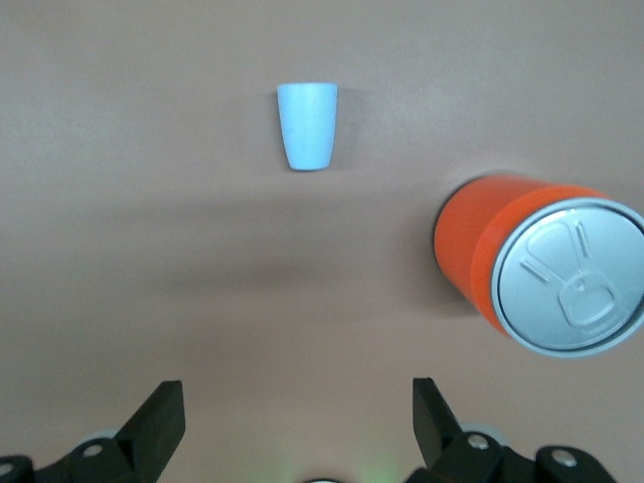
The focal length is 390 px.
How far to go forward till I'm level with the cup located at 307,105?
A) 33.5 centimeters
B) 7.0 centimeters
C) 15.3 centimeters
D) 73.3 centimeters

A)

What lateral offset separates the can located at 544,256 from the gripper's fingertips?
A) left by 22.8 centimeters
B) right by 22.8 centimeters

B)

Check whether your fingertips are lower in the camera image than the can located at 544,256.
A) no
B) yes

B)

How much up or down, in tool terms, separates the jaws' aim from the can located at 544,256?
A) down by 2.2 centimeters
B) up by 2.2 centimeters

B)

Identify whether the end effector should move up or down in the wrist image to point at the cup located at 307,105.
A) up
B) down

A)

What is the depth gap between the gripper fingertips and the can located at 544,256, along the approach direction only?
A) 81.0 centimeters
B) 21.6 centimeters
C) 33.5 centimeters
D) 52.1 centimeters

B)

